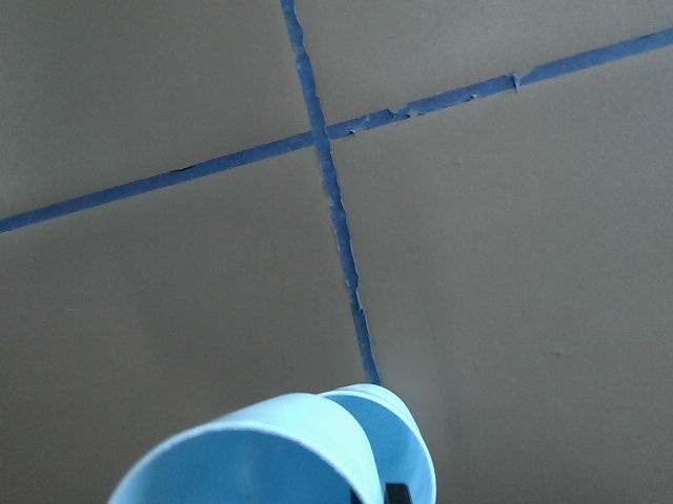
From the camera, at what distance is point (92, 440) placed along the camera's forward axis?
13.40 inches

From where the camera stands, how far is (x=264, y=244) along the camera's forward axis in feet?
1.07

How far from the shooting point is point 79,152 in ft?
1.17

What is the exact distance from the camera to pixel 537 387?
0.29 metres

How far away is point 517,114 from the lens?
11.85 inches

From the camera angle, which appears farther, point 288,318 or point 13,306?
point 13,306

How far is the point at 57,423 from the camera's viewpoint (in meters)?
0.35

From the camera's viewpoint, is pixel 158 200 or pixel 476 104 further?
pixel 158 200

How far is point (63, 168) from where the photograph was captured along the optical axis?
0.36 meters

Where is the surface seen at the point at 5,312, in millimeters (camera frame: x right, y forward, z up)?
(-247, 361, -47)

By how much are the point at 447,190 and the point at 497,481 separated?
0.18 metres

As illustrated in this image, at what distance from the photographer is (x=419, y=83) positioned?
0.31 metres

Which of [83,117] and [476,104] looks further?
[83,117]

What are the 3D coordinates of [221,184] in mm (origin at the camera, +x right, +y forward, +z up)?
(-79, 334, 45)

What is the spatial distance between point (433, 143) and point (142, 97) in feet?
0.69

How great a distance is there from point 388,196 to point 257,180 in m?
0.09

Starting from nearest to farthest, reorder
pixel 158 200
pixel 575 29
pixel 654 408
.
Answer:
pixel 654 408, pixel 575 29, pixel 158 200

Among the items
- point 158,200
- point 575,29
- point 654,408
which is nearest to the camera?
point 654,408

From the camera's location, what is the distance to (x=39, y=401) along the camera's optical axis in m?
0.35

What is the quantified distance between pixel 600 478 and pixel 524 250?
13.8 centimetres

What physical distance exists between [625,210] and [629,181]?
18 millimetres

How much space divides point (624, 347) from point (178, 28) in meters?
0.36

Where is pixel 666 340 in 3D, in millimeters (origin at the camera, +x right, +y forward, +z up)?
(189, 278, -52)
